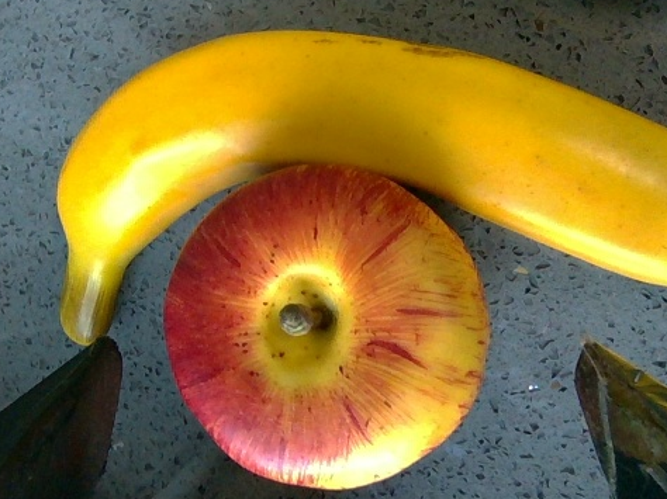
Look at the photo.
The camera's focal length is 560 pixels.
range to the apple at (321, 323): 11.1 cm
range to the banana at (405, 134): 12.7 cm
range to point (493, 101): 12.5 cm
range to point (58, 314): 18.4 cm
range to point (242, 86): 13.3 cm
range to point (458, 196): 13.1 cm
